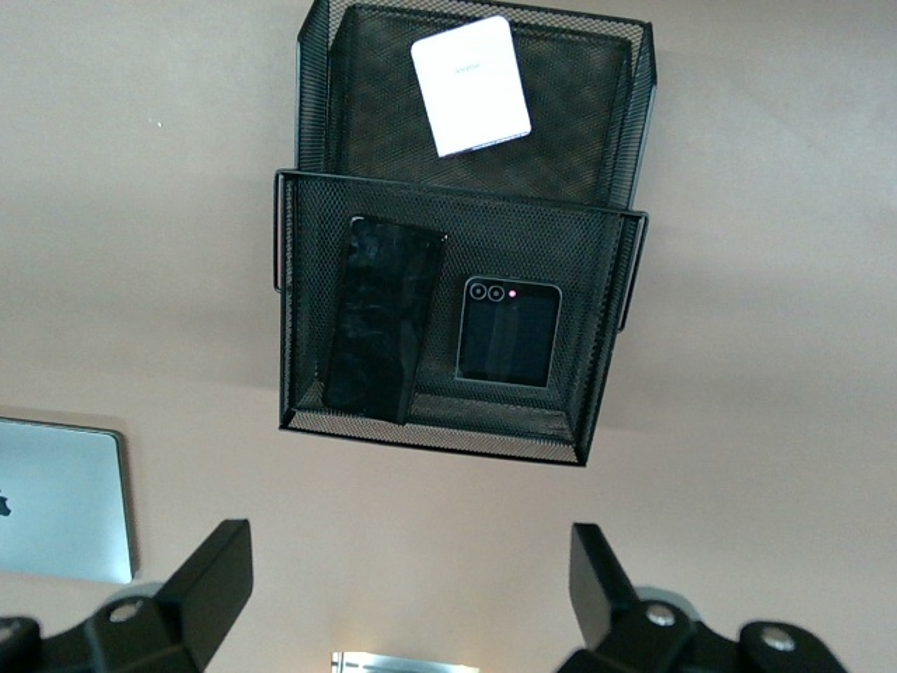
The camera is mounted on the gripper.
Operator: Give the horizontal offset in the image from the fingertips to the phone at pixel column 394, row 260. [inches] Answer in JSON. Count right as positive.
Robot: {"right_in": -1.1}
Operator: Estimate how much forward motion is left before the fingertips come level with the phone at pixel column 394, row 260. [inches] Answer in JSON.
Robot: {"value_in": 9.7}
